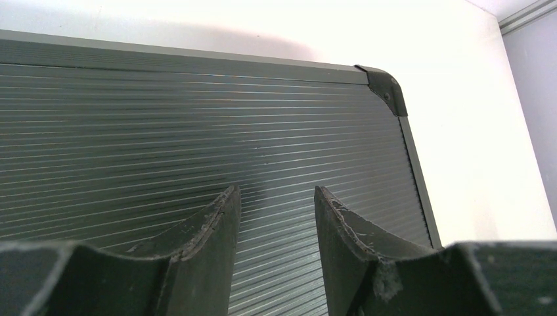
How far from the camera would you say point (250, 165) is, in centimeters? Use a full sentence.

The z-distance from the camera to point (250, 165) is 16.8 cm.

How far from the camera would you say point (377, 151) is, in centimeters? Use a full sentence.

The z-distance from the camera to point (377, 151) is 22.3 cm.

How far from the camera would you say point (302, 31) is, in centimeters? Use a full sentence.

The z-distance from the camera to point (302, 31) is 34.2 cm.

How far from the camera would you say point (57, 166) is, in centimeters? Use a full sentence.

The z-distance from the camera to point (57, 166) is 12.5 cm.

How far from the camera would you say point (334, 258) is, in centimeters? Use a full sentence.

The z-distance from the camera to point (334, 258) is 9.1 cm.

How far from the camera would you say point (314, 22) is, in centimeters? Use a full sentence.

The z-distance from the camera to point (314, 22) is 35.7 cm.

